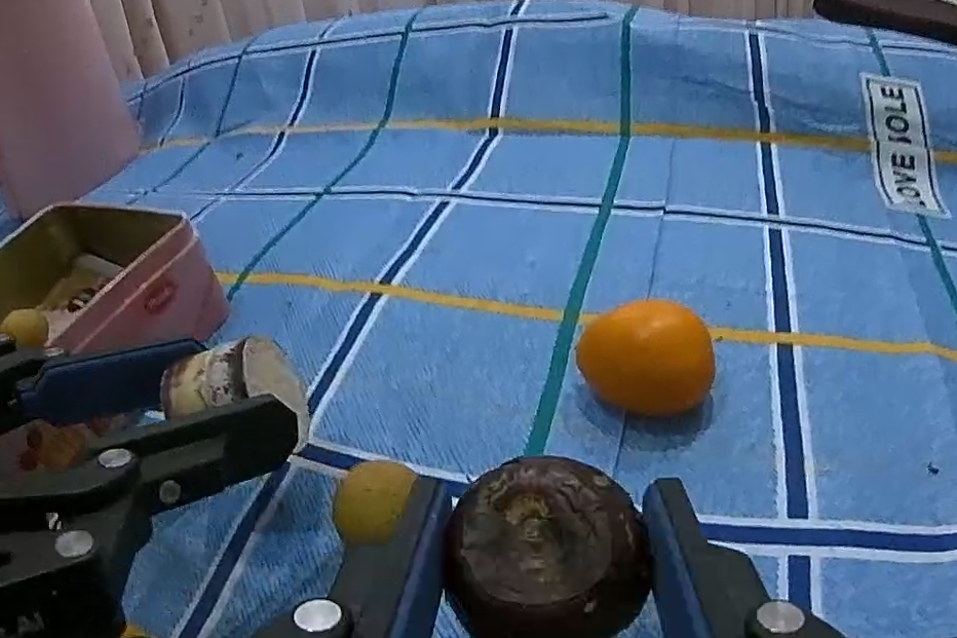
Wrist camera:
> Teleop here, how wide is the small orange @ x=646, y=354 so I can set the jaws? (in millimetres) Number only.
41
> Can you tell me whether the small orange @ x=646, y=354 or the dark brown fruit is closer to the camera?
dark brown fruit
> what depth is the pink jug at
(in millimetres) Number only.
345
